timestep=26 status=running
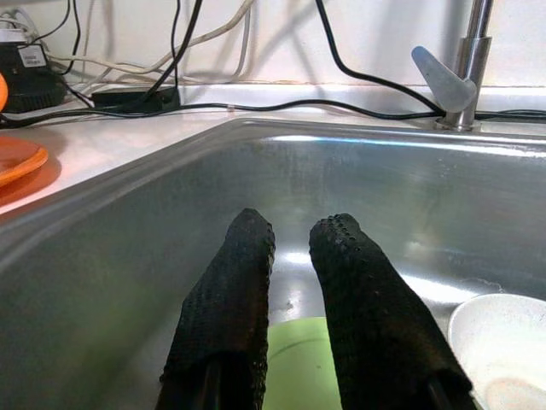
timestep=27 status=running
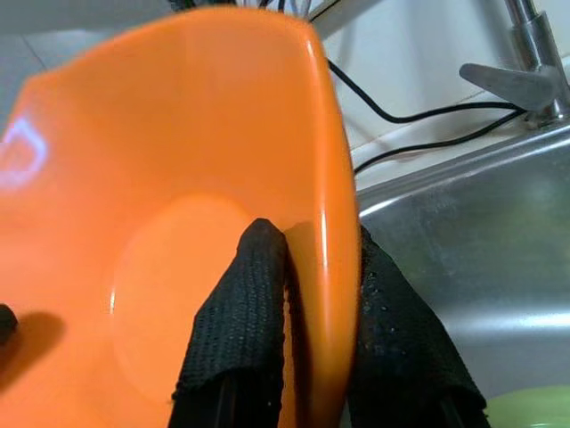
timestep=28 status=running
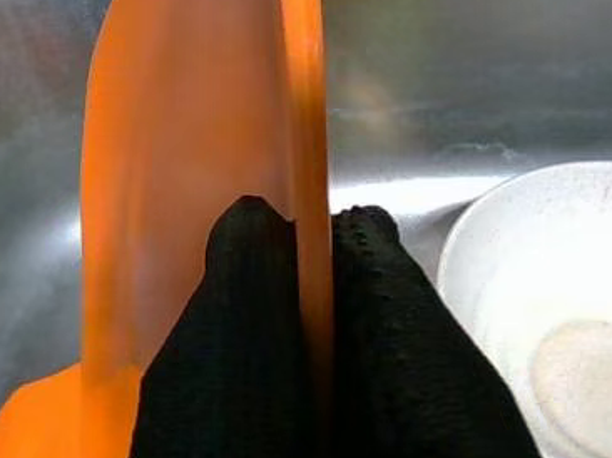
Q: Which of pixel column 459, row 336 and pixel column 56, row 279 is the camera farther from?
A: Pixel column 56, row 279.
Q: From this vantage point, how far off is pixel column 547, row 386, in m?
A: 0.280m.
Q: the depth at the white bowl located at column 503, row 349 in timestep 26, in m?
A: 0.286m.
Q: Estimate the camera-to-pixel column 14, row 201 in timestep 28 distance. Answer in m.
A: 0.340m.
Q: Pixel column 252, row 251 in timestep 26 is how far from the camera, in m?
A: 0.080m.
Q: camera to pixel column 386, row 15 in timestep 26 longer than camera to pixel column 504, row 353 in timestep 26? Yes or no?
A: Yes.
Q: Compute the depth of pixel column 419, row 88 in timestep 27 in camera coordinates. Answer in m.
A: 0.408m.
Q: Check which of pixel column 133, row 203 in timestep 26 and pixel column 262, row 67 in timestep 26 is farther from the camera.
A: Pixel column 262, row 67 in timestep 26.
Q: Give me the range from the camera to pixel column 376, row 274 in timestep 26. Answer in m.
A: 0.069m.
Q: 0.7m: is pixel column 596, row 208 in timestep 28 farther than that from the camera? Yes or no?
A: No.
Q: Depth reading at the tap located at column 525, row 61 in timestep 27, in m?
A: 0.300m.
